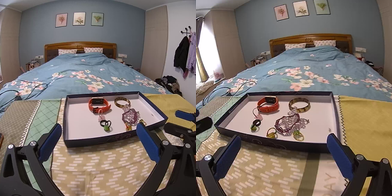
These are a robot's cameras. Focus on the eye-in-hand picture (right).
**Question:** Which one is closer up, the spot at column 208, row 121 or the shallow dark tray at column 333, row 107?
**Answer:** The spot at column 208, row 121

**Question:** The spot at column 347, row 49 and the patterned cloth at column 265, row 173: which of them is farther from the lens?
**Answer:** The spot at column 347, row 49

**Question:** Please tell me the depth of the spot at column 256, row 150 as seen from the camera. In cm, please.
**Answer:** 18.8 cm

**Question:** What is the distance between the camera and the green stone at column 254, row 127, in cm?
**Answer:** 23.9 cm

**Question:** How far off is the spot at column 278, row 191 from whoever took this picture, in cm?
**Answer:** 11.3 cm

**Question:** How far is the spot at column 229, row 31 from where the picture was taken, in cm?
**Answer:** 199.8 cm

